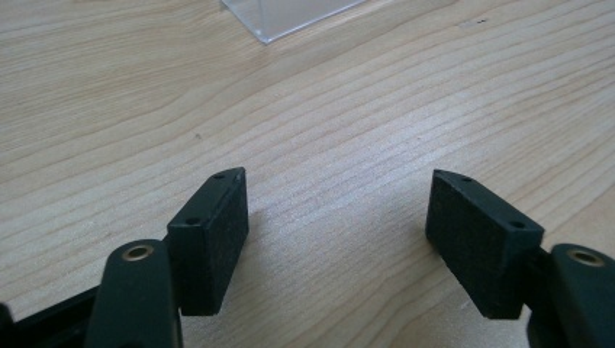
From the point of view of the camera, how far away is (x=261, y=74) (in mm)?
199

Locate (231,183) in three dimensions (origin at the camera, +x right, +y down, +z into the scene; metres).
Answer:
(-0.022, 0.003, 0.091)

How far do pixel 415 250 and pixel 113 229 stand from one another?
13.5 centimetres

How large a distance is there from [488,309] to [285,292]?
0.075 metres

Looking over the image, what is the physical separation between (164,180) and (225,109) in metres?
0.055

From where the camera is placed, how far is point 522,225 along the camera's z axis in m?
0.075

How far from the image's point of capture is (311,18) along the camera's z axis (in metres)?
0.225

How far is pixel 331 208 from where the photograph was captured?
15.2cm

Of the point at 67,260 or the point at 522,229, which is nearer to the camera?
the point at 522,229

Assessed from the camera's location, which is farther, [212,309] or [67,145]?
[67,145]

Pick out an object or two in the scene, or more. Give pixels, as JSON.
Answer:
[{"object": "clear tray", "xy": [290, 15]}]

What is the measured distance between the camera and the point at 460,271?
9.2cm

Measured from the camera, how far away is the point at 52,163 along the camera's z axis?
0.155m

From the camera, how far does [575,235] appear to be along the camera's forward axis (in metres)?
0.146

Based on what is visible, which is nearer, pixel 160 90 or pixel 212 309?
pixel 212 309

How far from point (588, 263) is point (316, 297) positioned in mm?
91

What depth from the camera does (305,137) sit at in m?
0.173

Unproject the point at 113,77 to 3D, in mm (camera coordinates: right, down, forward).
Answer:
(-119, -59, 191)
